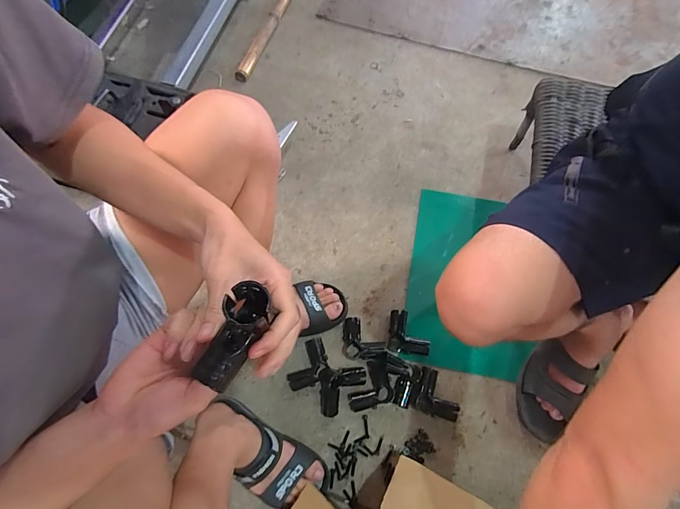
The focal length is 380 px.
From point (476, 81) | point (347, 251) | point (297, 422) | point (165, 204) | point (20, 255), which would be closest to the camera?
point (20, 255)

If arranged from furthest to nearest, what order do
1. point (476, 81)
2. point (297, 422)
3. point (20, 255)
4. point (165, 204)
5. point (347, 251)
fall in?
1. point (476, 81)
2. point (347, 251)
3. point (297, 422)
4. point (165, 204)
5. point (20, 255)

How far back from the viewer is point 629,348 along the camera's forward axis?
0.305 m

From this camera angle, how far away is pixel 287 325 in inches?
12.90

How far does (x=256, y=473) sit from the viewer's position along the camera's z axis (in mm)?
608

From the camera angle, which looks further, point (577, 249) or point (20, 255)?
point (577, 249)

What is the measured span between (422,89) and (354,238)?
471mm

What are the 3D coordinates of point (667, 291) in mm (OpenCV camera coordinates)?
(263, 30, 296)

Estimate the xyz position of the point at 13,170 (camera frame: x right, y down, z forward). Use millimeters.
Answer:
(-235, -60, 283)

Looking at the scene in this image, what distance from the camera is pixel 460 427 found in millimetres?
710

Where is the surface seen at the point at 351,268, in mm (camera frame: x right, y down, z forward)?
(25, 30, 832)

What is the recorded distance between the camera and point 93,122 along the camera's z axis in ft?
1.290

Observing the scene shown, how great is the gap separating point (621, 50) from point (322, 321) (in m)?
1.113

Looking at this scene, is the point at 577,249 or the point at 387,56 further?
the point at 387,56

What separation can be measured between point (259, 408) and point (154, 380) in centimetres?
42.8

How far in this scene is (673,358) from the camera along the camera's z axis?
11.05 inches

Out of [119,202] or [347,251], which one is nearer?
[119,202]

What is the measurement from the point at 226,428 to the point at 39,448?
1.025ft

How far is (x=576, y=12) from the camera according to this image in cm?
112.4

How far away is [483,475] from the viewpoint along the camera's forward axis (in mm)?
679

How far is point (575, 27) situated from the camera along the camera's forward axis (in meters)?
1.083

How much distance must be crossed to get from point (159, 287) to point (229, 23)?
88.0cm

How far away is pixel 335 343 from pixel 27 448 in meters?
0.505
